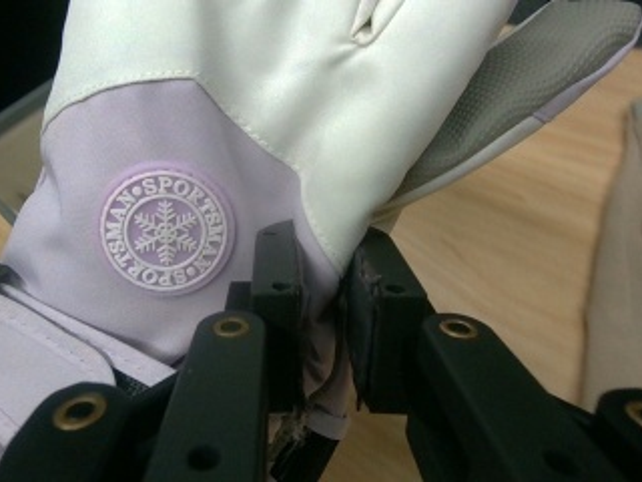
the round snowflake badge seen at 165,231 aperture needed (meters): 0.026
